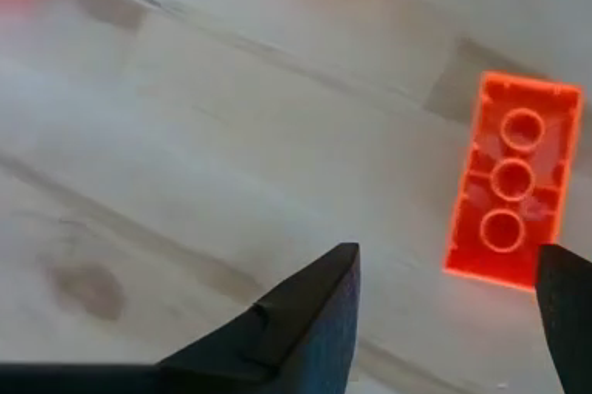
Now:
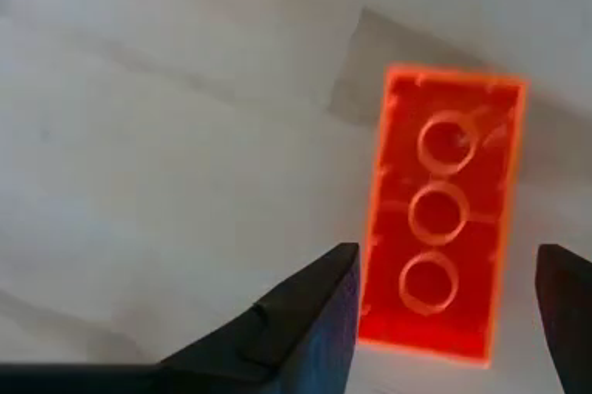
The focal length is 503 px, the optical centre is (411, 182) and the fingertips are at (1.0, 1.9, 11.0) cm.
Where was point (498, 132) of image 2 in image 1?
[560, 125]
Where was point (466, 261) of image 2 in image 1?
[532, 216]
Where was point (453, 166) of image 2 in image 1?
[526, 147]
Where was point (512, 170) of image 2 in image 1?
[570, 153]
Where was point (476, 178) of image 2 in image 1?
[542, 157]
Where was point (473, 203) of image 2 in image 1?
[539, 175]
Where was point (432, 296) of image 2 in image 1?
[504, 239]
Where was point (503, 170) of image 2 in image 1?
[563, 153]
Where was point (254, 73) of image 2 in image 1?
[369, 75]
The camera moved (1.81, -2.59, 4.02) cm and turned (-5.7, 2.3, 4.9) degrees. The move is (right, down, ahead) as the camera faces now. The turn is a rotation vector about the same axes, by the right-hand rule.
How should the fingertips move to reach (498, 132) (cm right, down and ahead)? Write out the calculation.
Match in image 1: (560, 125)
Lens distortion: small
Corrected for the turn = (560, 125) rotated by (5.7, -2.3, -4.9) degrees = (533, 63)
Disparity in y = 63 − 132 = -69 px
Pixels from centre = 63 − 182 = -119 px
Depth = (focal length × move down − pixels from centre × move ahead) / disparity = (503 × (-2.59) − (-119) × 4.02) / (-69) = (-1302.77 − (-478.38)) / (-69) = -824.39 / (-69) = 11.9 cm
Right of the camera = (x − centre x) × depth / focal length = (498 − 411) × 11.9 / 503 = 2.1 cm
Down from the camera = (y − centre y) × depth / focal length = (132 − 182) × 11.9 / 503 = -1.2 cm
Offset = (right, down, depth) − fingertips = (2.1, -1.2, 11.9) − (1.0, 1.9, 11.0) = (1.1, -3.1, 0.9) cm
Between the fingers? no
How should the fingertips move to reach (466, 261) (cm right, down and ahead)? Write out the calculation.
Match in image 1: (532, 216)
Lens distortion: small
Corrected for the turn = (532, 216) rotated by (5.7, -2.3, -4.9) degrees = (511, 156)
Disparity in y = 156 − 261 = -105 px
Pixels from centre = 156 − 182 = -26 px
Depth = (focal length × move down − pixels from centre × move ahead) / disparity = (503 × (-2.59) − (-26) × 4.02) / (-105) = (-1302.77 − (-104.52)) / (-105) = -1198.25 / (-105) = 11.4 cm
Right of the camera = (x − centre x) × depth / focal length = (466 − 411) × 11.4 / 503 = 1.2 cm
Down from the camera = (y − centre y) × depth / focal length = (261 − 182) × 11.4 / 503 = 1.8 cm
Offset = (right, down, depth) − fingertips = (1.2, 1.8, 11.4) − (1.0, 1.9, 11.0) = (0.2, -0.1, 0.4) cm
Between the fingers? yes
